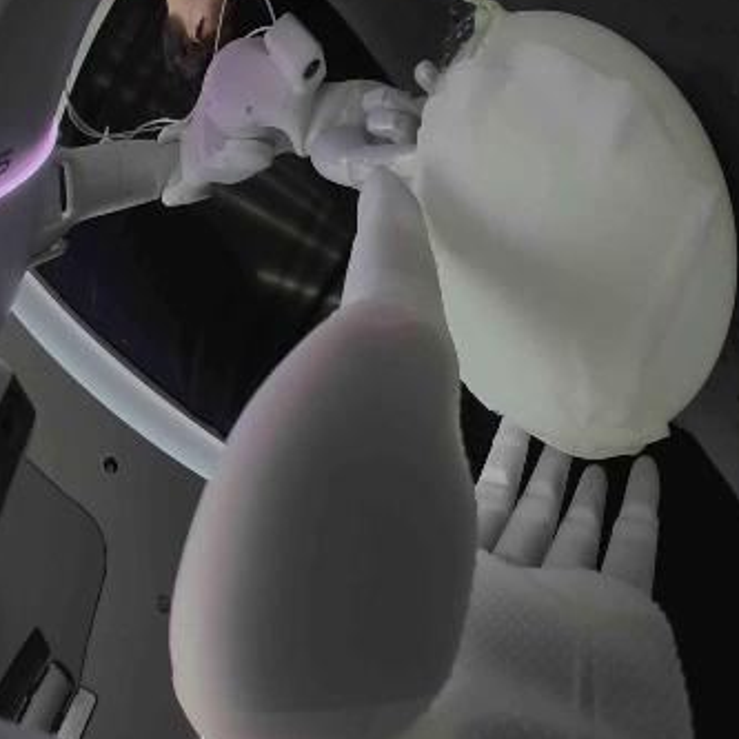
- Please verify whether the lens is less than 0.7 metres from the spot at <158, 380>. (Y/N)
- N
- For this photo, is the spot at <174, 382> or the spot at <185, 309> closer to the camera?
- Should be the spot at <185, 309>.
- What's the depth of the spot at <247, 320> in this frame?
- About 1.200 metres.
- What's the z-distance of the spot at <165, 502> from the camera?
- Depth: 1.137 metres.
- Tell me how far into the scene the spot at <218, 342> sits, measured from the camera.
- It's 1.238 metres away.
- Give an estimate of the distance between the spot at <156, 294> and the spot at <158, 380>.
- Just about 0.383 metres.
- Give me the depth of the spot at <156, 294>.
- Close to 1.103 metres.
